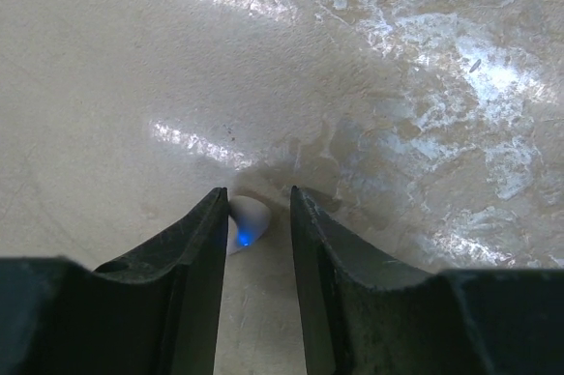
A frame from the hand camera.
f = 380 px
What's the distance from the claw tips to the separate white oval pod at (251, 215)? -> 11 millimeters.
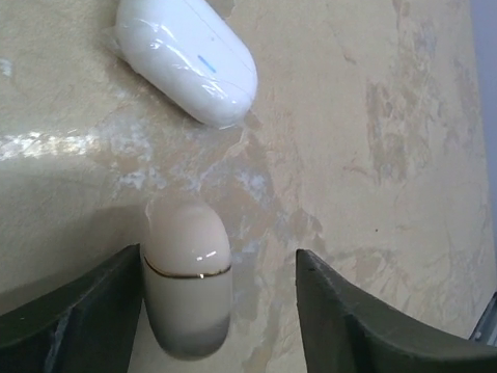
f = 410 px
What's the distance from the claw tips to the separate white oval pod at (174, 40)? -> 79 millimeters.
